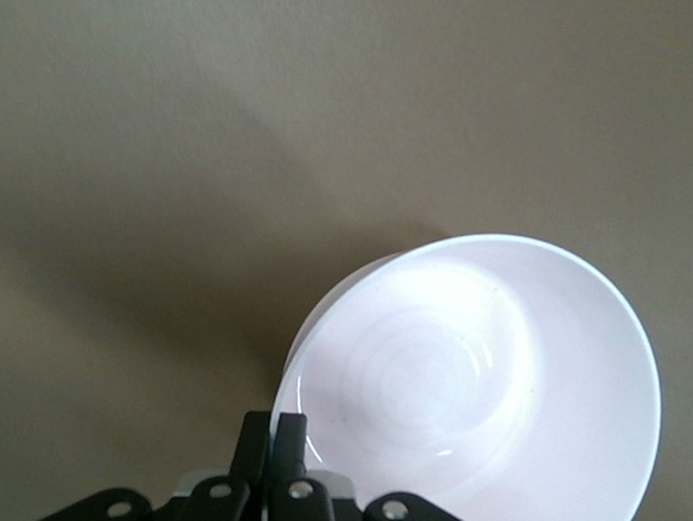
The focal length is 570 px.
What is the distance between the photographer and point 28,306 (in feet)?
0.759

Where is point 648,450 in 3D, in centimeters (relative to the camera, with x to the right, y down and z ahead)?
(8.9, 5.6, 17.7)

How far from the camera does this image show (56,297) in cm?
23.4

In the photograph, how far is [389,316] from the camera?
0.210 meters

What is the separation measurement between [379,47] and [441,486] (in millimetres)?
175

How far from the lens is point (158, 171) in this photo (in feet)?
0.761

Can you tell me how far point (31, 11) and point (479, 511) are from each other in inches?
9.67

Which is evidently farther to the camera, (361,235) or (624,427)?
(361,235)

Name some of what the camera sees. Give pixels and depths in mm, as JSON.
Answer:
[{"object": "pink bowl", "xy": [481, 387], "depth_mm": 218}]

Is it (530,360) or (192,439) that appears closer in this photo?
(530,360)

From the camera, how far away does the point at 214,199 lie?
0.787ft

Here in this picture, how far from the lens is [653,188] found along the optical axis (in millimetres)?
282

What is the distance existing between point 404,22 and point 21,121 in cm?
16.1

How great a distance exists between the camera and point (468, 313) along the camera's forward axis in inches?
8.33

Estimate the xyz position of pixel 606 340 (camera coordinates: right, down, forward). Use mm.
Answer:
(80, 24, 183)

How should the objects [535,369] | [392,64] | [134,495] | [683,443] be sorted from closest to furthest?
[134,495] → [535,369] → [392,64] → [683,443]

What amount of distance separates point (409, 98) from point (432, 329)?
0.332 ft

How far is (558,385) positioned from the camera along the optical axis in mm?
205
